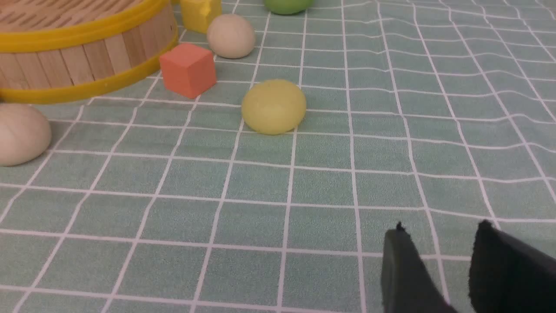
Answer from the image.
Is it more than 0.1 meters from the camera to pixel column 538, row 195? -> yes
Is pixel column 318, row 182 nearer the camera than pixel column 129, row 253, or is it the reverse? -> pixel column 129, row 253
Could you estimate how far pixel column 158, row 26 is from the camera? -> roughly 0.383 meters
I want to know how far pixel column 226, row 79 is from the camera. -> roughly 0.382 meters
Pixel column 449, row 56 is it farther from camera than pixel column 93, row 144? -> yes
